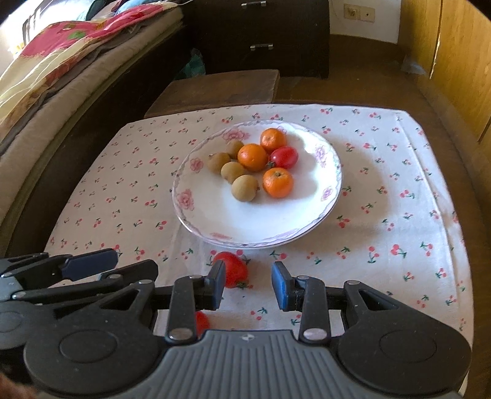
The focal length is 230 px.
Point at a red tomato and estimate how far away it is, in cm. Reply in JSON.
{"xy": [284, 157], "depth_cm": 25.0}
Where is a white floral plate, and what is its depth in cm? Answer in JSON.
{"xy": [215, 221], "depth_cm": 24.2}
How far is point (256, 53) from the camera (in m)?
0.780
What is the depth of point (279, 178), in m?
0.234
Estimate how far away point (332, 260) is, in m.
0.206
